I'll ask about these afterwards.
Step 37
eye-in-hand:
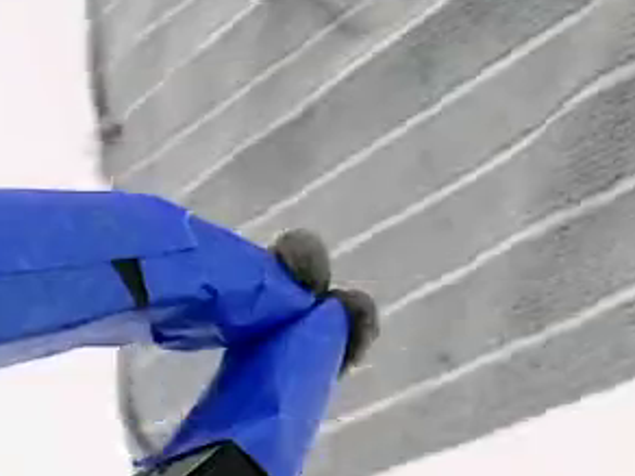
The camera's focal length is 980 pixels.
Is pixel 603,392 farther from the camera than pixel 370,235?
no

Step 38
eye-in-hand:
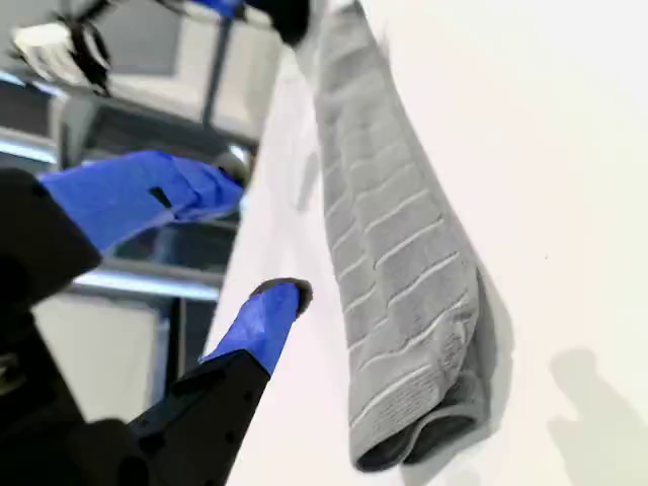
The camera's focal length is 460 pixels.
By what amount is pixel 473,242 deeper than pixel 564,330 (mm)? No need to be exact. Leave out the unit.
53

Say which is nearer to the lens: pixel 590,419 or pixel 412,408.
pixel 590,419

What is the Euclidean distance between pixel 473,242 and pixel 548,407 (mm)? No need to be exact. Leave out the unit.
81

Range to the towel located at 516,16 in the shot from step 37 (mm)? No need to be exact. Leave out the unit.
245

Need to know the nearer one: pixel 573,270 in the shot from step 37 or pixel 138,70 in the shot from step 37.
pixel 573,270 in the shot from step 37

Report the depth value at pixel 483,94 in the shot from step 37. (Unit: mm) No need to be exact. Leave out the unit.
251

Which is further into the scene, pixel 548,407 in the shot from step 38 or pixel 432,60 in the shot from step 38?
pixel 432,60 in the shot from step 38

